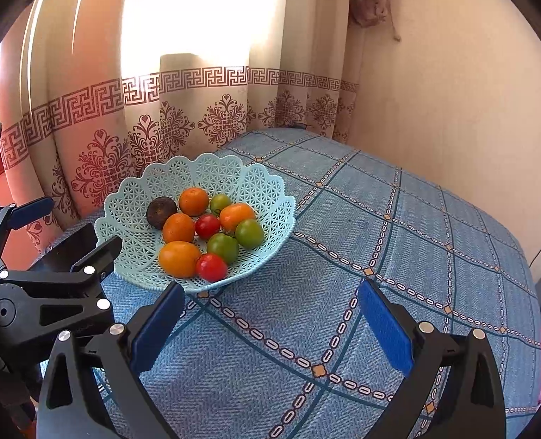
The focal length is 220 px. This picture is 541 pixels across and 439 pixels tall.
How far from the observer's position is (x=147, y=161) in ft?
1.084

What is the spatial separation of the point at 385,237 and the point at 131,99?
44.7 cm

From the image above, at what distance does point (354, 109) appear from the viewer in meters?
1.017

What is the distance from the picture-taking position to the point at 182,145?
0.490m

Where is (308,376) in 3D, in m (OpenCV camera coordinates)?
(0.031, 0.129, 0.143)

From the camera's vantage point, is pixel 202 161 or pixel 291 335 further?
pixel 202 161

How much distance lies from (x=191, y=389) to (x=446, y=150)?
4.181 ft

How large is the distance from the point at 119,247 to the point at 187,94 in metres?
0.429

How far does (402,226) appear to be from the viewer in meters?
0.301

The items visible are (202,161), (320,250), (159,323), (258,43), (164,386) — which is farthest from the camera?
(258,43)

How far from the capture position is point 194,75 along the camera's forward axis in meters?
0.398

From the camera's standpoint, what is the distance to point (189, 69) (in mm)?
380

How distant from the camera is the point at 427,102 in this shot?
0.753 metres

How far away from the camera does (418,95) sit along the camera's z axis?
0.765 metres

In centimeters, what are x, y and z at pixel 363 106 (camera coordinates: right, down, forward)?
(49.9, -60.9, 98.1)

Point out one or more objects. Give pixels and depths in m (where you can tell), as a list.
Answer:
- dark brown fruit [161, 208]: 0.240 m
- blue checked tablecloth [397, 256]: 0.253 m
- pale blue latticed plastic basket [259, 193]: 0.278 m
- curtain [189, 35]

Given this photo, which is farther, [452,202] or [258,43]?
[258,43]

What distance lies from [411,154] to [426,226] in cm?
87.2
